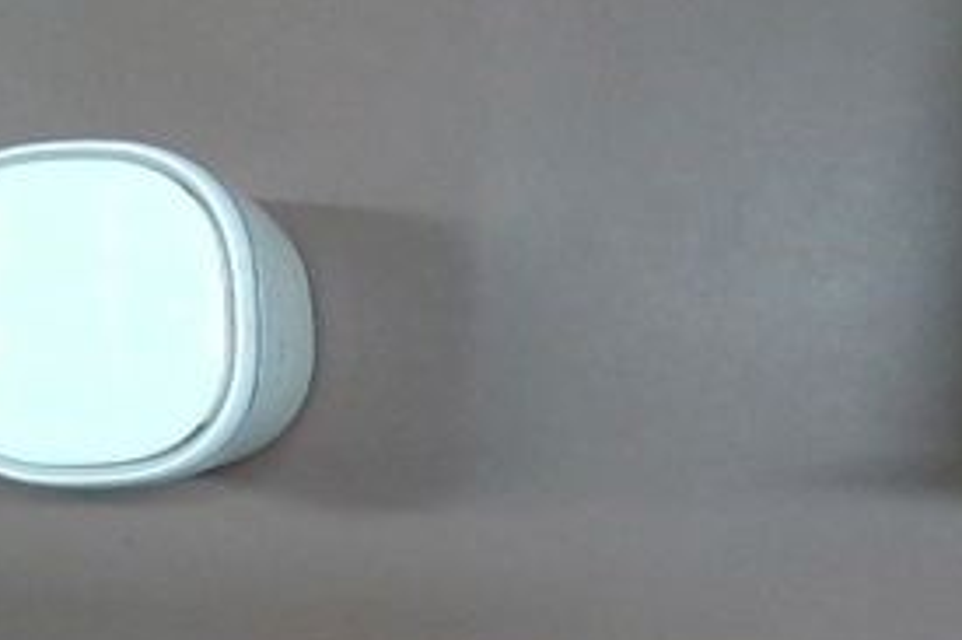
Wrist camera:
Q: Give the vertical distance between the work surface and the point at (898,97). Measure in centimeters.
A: 0.0
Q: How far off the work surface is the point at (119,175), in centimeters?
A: 13.6
